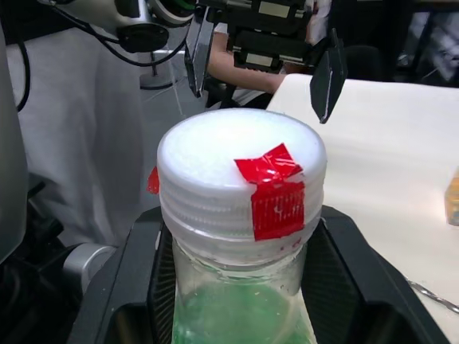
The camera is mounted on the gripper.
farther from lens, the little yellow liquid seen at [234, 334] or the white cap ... the little yellow liquid
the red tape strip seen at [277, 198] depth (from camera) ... 56 mm
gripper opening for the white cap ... 33 mm
